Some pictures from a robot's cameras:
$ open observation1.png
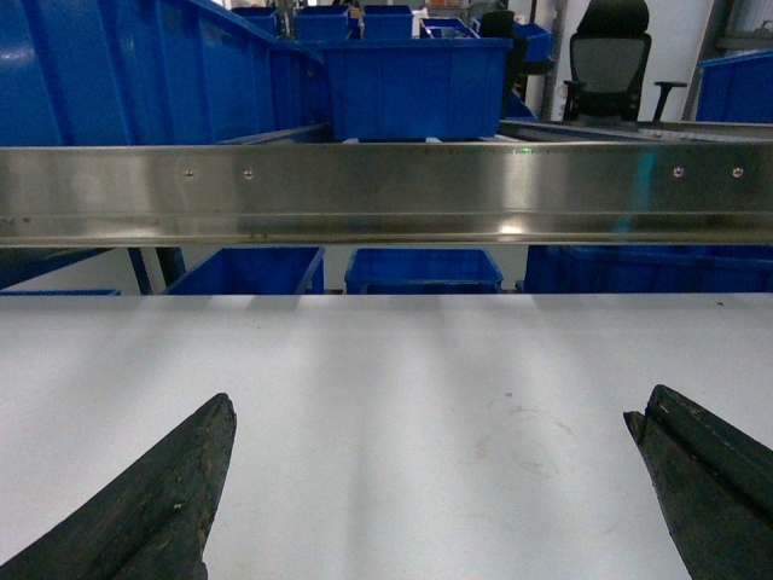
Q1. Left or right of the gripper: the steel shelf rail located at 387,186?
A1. Left

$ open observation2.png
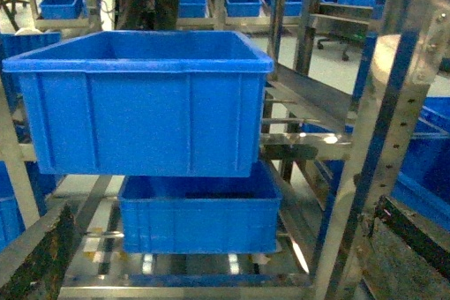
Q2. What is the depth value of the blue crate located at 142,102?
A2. Around 18.6 in

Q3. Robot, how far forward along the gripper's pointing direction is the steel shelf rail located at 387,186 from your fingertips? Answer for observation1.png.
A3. Around 15.4 in

